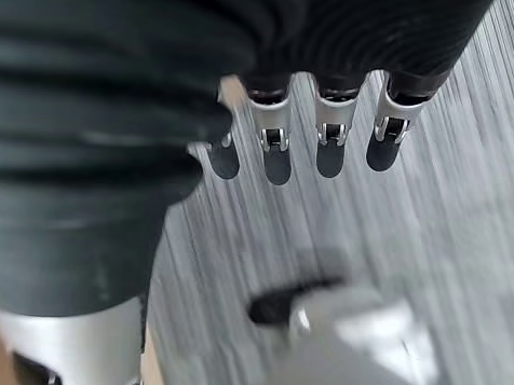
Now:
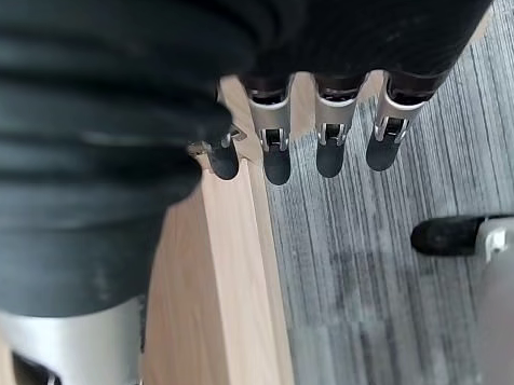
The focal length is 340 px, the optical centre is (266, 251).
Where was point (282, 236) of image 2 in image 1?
hidden
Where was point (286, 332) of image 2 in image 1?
[162, 369]
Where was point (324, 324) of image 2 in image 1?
[198, 354]
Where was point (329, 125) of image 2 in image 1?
on the gripper
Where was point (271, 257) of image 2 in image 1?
hidden
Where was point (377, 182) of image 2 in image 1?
[238, 212]
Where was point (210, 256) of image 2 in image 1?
hidden
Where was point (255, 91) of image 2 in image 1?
on the gripper
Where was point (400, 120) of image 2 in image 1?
on the gripper
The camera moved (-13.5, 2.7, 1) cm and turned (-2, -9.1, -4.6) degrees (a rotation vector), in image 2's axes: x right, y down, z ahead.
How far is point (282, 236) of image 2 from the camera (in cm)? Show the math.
Same point in image 1: hidden, so can't triangulate
Depth by eye: about 63.4 cm
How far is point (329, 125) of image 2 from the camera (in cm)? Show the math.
Same point in image 1: it moves with the camera, so can't triangulate
Depth by eye: about 16.0 cm
